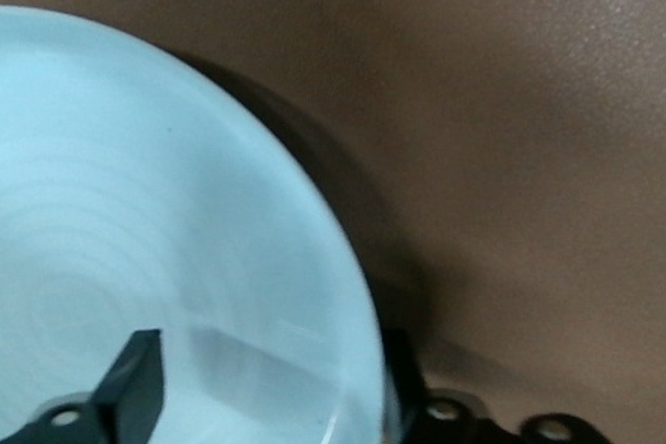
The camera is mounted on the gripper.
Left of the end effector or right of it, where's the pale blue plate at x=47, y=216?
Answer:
Pretty sure it's left.
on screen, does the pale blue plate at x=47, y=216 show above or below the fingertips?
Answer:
In the photo, the pale blue plate at x=47, y=216 is above the fingertips.
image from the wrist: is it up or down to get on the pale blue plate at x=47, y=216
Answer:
Up, in its own frame.
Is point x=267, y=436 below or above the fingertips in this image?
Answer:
Point x=267, y=436 appears below the fingertips in the image.
